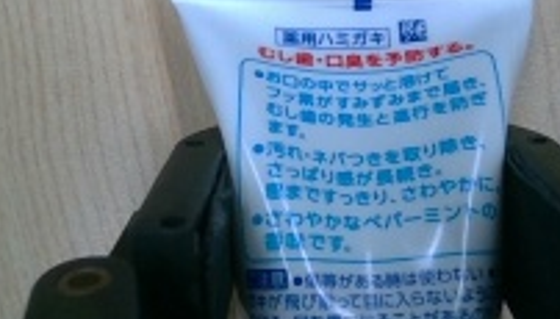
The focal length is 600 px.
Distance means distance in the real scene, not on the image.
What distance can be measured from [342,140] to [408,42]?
0.051 feet

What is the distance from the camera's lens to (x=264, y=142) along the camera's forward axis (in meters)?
0.077

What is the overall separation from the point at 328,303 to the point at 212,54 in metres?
0.036

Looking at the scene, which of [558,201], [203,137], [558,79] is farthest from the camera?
[558,79]

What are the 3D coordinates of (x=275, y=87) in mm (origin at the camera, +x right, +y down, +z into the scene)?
(0, -9, 78)

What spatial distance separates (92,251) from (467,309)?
2.76 inches

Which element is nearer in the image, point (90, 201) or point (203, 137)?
point (203, 137)

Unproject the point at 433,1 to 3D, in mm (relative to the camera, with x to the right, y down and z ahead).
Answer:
(20, -21, 78)

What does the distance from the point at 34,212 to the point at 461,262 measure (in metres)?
0.079

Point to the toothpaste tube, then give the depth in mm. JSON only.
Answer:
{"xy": [370, 156], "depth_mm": 75}

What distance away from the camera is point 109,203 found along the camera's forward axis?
0.372 feet

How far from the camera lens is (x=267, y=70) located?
0.078 m

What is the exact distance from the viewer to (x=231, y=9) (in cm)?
8.0

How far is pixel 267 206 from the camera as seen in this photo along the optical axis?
7.6 centimetres

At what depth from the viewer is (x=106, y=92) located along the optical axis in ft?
0.372

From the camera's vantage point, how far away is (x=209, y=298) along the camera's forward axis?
0.071m

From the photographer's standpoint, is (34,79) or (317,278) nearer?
(317,278)

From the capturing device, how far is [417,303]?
0.238 ft
